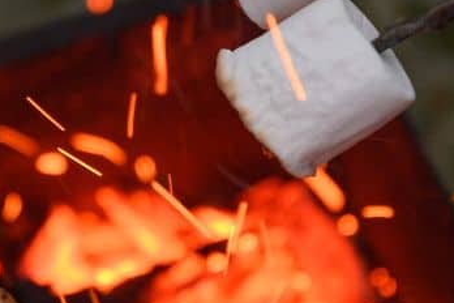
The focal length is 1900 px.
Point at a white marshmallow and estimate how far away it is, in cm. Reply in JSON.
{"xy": [324, 79], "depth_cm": 32.4}
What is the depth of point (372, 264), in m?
0.457
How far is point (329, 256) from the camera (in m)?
0.457
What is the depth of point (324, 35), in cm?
32.5
